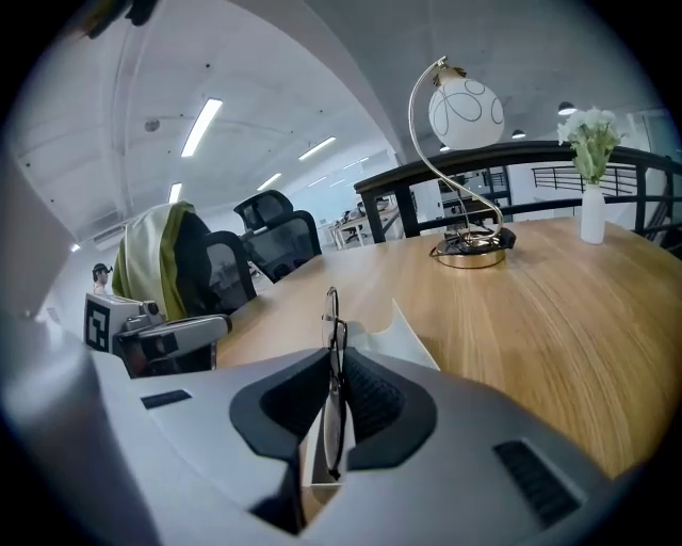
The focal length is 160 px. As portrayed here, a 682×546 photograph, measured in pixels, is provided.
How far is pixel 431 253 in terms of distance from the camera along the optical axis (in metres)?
0.371

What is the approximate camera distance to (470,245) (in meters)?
0.269

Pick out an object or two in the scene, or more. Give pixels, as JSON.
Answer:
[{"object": "glasses", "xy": [333, 339]}, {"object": "case", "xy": [396, 333]}]

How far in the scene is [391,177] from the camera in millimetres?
543

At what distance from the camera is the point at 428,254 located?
0.378 metres

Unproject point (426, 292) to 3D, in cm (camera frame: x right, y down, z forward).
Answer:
(14.3, 3.9, 24.6)

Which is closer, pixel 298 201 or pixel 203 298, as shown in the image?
pixel 203 298

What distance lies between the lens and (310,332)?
25.7 cm

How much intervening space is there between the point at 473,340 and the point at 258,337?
350 millimetres

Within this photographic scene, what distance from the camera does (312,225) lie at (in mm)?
808

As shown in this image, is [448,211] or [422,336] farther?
[448,211]

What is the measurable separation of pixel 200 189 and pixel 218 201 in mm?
710

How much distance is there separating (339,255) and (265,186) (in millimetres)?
5896

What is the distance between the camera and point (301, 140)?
391.1 centimetres

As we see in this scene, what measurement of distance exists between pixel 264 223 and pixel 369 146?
5041 mm

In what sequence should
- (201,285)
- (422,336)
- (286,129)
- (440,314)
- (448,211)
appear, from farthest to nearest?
(448,211) > (286,129) > (201,285) > (440,314) > (422,336)

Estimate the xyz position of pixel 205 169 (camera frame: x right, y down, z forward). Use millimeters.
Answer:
(-3668, -2716, 3131)

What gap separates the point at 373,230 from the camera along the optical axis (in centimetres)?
69.8
